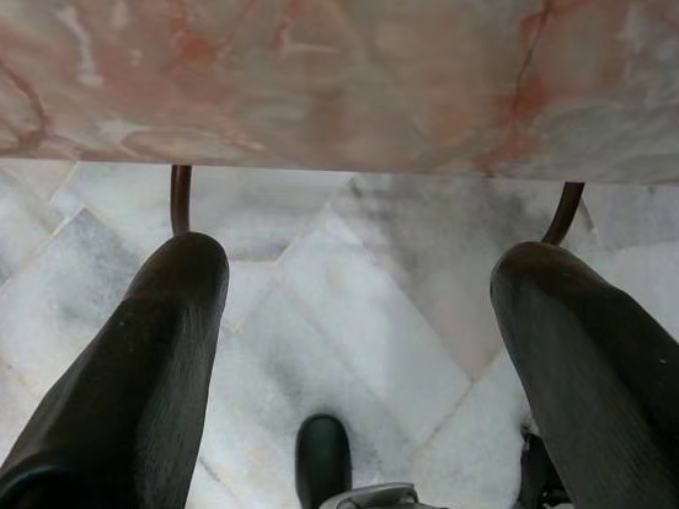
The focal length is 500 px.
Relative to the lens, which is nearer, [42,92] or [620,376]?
[620,376]

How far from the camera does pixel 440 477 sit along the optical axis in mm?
642

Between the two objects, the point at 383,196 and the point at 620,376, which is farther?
the point at 383,196

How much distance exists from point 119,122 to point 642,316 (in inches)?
14.73

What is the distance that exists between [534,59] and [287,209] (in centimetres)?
43.2

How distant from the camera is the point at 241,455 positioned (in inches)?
24.64

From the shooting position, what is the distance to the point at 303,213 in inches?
26.87

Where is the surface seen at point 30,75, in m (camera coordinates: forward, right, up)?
(0.305, -0.196, 0.113)

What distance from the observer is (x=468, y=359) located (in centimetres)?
67.2

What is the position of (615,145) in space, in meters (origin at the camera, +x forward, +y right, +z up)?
(0.409, 0.227, 0.089)

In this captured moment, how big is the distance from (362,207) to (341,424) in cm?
29.1

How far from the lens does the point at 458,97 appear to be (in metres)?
0.337

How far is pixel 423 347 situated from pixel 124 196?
45.4 cm

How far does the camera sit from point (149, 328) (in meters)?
0.067

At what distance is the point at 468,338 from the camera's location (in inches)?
26.66

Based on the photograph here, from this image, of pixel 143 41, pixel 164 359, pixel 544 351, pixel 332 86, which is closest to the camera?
pixel 164 359

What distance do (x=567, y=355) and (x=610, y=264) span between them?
74.0 centimetres

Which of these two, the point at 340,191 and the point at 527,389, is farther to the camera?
the point at 340,191

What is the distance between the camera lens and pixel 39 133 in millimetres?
381

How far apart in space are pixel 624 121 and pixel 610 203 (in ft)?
1.380

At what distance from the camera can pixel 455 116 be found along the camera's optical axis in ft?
1.184

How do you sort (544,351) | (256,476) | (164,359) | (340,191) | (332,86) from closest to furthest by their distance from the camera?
(164,359) → (544,351) → (332,86) → (256,476) → (340,191)

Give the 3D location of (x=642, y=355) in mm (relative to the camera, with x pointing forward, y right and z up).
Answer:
(67, 40, -14)
